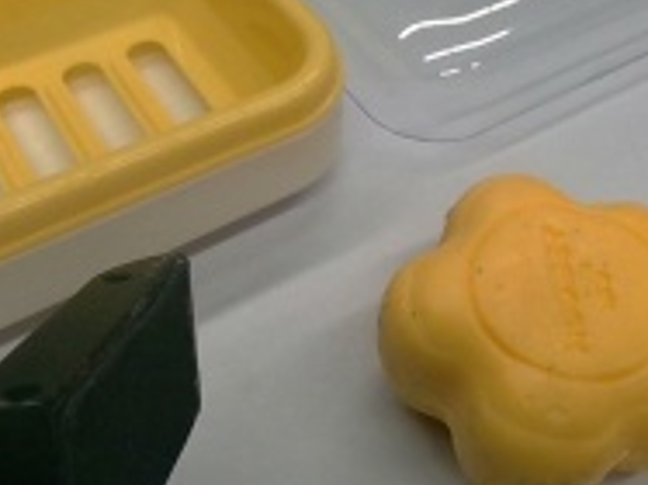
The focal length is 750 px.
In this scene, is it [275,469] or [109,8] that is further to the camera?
[109,8]

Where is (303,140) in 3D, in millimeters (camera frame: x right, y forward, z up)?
(-4, 165, 22)

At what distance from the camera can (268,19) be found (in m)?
0.182

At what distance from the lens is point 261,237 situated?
0.181 m

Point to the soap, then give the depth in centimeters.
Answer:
[563,337], 12.5 centimeters

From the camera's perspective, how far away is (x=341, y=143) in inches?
7.84

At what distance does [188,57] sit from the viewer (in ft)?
0.675

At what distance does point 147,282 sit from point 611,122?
157 millimetres

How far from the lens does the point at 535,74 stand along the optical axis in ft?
0.708

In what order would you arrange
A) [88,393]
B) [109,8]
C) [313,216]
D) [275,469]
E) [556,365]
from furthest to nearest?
1. [109,8]
2. [313,216]
3. [275,469]
4. [556,365]
5. [88,393]

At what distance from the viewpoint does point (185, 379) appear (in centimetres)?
9.3

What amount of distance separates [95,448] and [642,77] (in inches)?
7.76

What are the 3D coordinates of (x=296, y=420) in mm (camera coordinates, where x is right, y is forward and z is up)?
(-5, 153, -36)

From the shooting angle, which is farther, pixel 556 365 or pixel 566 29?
pixel 566 29

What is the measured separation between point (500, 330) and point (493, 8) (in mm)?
142

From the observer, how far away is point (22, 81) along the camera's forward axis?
0.200m

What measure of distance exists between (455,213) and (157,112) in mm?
84

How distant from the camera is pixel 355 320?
0.168 metres
